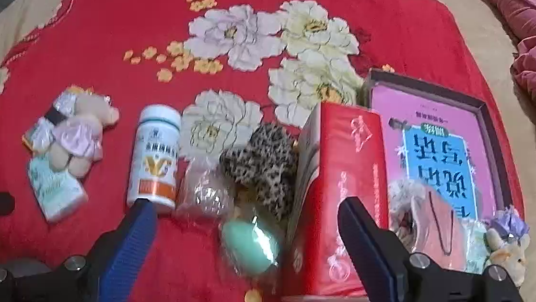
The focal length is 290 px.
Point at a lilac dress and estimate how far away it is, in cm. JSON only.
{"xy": [79, 138], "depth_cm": 28.3}
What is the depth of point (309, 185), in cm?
23.5
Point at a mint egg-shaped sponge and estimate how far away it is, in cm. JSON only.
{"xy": [250, 243], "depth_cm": 23.9}
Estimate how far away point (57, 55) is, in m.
0.406
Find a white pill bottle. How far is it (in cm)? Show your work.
Location: (154, 157)
Opposite edges: (132, 155), (178, 159)
Apparent size = √((178 − 132)² + (159 − 155)²) = 46 px
True size ≈ 4.7 cm
Distance from the camera = focal length × true size ÷ apparent size = 290 × 4.7 ÷ 46 = 29.6 cm
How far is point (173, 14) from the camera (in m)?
0.485
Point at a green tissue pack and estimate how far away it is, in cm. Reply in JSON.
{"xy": [56, 188], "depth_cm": 25.7}
